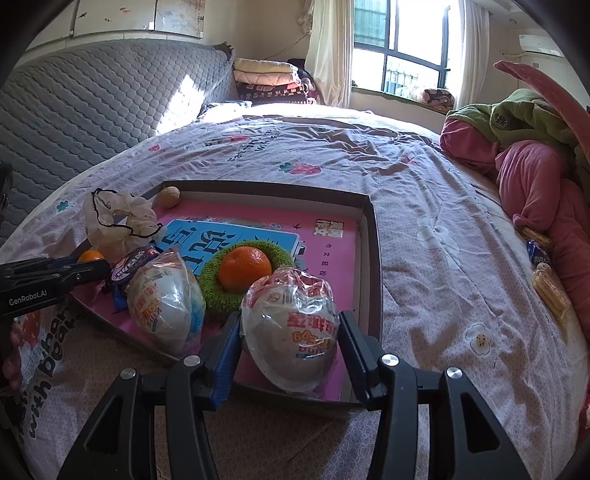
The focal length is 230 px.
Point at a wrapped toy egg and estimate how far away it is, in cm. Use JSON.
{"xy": [291, 338], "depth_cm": 8.8}
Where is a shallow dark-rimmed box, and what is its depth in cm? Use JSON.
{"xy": [374, 259], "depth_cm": 17.0}
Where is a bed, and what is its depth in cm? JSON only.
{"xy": [424, 192], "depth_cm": 33.5}
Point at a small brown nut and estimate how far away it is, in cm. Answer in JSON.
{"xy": [168, 196], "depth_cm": 27.5}
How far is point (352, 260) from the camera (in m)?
0.200
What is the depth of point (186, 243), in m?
0.221
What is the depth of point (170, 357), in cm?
9.6
